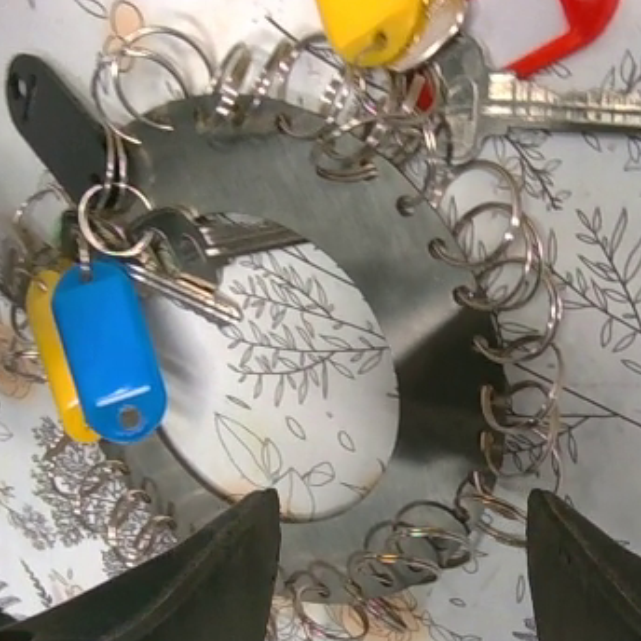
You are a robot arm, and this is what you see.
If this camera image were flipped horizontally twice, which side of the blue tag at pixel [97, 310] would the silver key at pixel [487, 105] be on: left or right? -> Right.
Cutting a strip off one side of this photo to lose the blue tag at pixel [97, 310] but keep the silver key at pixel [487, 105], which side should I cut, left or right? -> Left.
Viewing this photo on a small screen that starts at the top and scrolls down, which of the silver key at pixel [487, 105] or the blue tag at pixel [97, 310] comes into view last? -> The blue tag.
